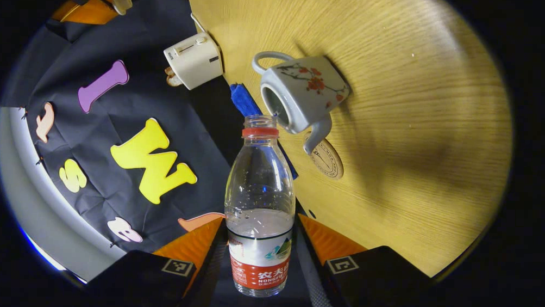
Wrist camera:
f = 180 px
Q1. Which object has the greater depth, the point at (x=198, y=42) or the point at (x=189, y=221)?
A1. The point at (x=189, y=221)

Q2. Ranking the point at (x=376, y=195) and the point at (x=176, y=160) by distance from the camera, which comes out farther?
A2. The point at (x=176, y=160)

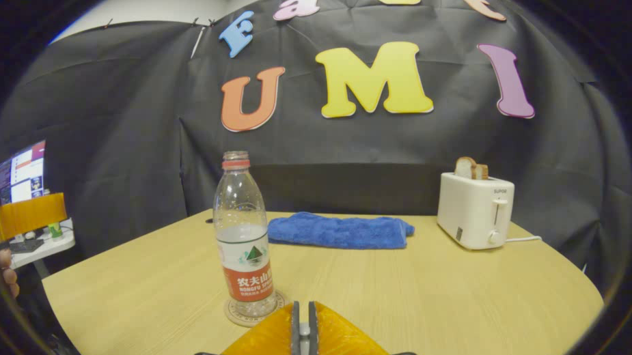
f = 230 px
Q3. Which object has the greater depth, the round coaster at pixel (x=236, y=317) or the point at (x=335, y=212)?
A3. The point at (x=335, y=212)

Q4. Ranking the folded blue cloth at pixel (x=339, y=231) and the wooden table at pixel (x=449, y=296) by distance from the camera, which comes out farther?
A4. The folded blue cloth

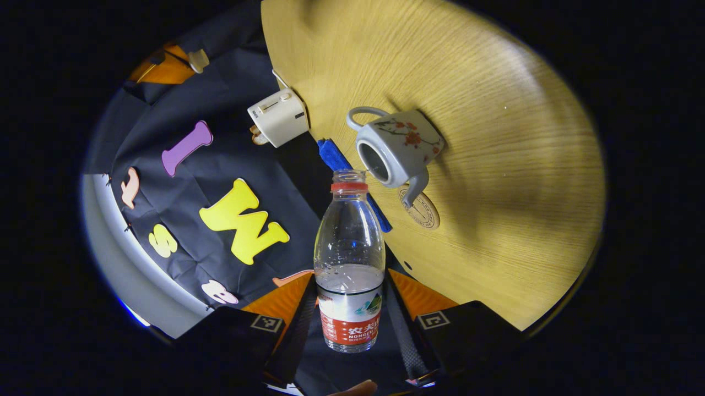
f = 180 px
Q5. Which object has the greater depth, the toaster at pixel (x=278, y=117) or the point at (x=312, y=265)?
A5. The point at (x=312, y=265)

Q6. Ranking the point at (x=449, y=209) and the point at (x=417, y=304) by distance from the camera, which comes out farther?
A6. The point at (x=449, y=209)

